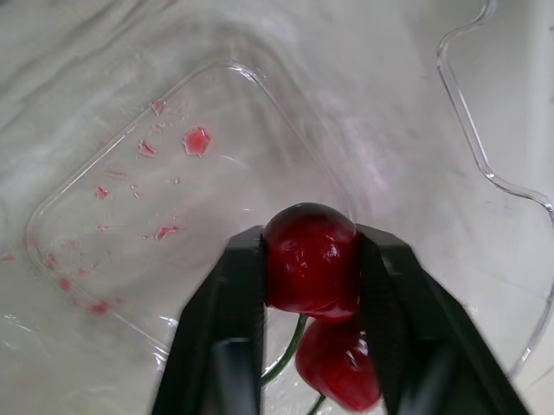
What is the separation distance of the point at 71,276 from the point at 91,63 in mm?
70

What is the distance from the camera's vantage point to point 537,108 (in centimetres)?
18.9

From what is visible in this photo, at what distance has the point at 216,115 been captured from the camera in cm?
12.2

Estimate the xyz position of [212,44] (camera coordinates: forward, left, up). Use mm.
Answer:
(116, 23, 57)

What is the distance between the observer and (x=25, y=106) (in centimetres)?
9.9

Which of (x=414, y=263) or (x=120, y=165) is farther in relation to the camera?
(x=120, y=165)

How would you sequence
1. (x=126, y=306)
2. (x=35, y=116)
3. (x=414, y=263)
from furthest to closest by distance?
(x=126, y=306) → (x=35, y=116) → (x=414, y=263)

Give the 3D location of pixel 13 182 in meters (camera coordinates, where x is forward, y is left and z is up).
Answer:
(0.103, 0.081, 0.008)

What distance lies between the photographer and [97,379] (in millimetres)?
127

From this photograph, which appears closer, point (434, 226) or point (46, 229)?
point (46, 229)

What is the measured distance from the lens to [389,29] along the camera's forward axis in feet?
0.461

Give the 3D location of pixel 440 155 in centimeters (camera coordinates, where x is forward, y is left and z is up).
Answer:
(17.0, -8.2, 2.8)

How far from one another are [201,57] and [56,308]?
100mm

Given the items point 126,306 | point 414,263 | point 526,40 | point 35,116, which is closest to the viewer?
point 414,263

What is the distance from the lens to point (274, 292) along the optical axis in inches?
3.47

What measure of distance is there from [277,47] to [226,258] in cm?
8.6

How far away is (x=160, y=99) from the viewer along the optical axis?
114 mm

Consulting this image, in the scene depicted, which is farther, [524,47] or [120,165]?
[524,47]

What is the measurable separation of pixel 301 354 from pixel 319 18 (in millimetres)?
121

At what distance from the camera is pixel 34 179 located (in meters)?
0.105

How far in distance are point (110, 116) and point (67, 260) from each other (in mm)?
51

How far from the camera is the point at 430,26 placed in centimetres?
14.7

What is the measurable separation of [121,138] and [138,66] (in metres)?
0.024
